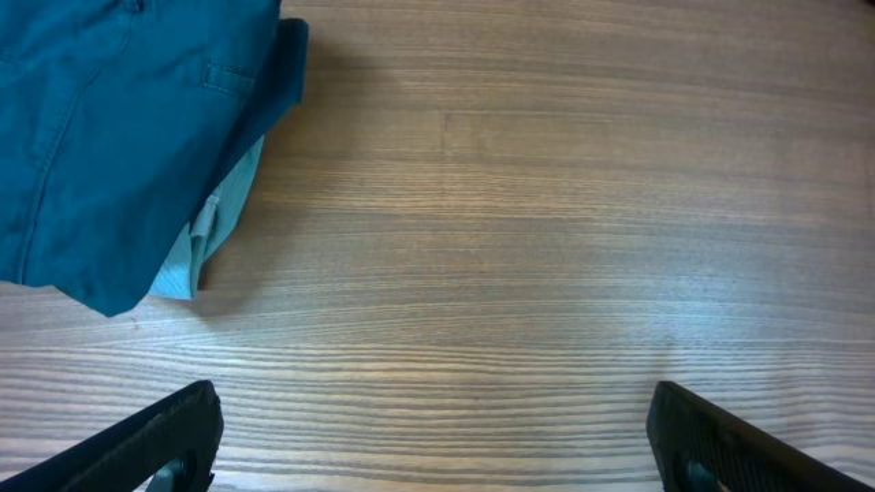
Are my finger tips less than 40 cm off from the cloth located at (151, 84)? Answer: yes
